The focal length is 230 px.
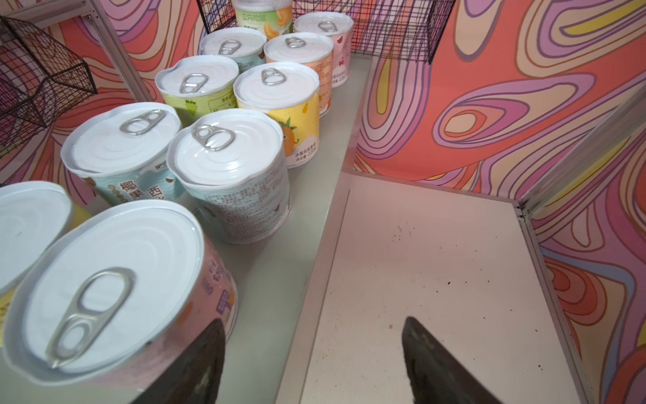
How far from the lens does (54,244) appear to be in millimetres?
103

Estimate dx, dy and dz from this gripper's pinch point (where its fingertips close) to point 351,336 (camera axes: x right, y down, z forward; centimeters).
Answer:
(8.4, 19.9, 35.1)

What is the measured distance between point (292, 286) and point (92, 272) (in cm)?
10.4

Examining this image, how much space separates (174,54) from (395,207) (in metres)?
0.734

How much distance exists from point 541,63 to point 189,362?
0.679 meters

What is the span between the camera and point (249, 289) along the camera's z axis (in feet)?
0.511

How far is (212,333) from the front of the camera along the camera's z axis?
83mm

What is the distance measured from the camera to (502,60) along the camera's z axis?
45.3 cm

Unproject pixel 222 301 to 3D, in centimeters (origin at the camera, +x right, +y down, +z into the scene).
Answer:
(-4.7, 5.1, 12.2)

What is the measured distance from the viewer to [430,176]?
686mm

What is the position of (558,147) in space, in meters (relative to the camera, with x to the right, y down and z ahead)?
(0.585, -0.118, 0.532)

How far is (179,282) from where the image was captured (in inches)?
3.81

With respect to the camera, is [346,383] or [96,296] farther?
[346,383]

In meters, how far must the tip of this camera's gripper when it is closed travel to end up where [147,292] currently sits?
0.068

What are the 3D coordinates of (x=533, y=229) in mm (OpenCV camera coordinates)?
(628, 73, 632)

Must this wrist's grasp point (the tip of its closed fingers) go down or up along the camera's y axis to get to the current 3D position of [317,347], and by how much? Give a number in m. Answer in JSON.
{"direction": "down", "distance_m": 0.212}

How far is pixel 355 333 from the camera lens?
1.472 feet

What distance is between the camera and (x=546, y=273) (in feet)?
1.830

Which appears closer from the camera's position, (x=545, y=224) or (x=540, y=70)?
(x=540, y=70)

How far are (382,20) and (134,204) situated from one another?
21.30 inches

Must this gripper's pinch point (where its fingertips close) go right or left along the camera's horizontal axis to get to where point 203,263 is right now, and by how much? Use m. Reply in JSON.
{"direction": "left", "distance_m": 0.047}

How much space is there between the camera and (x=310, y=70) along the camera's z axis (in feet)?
0.684

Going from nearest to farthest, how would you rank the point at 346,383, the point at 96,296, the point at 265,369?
the point at 96,296 < the point at 265,369 < the point at 346,383

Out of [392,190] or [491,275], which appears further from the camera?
[392,190]

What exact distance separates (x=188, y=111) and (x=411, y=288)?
20.22 inches

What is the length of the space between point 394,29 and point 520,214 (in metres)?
0.577

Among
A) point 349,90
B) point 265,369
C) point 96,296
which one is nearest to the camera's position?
point 96,296
